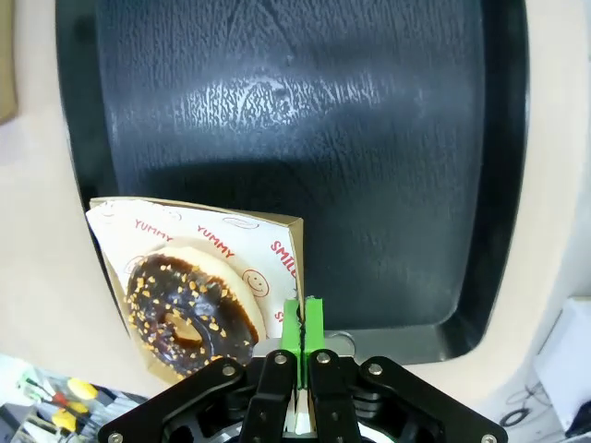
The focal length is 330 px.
How much distance separates the camera from the black tray @ (306, 119)?
1. 91.7 cm
2. 41.9 cm
3. 19.1 cm
-> 3.
Which of the spot at pixel (497, 413) or the spot at pixel (161, 162) is the shorter distance from the camera?
1. the spot at pixel (497, 413)
2. the spot at pixel (161, 162)
-> 2.
Camera-to-spot at pixel (265, 39) range?
1. 63.6 cm
2. 26.6 cm
3. 17.2 cm
4. 41.2 cm
-> 3.
Compute the depth difference, the spot at pixel (151, 386) minus the spot at pixel (345, 178).
1. 21.6 cm
2. 6.8 cm
3. 12.1 cm
4. 38.3 cm
-> 3.
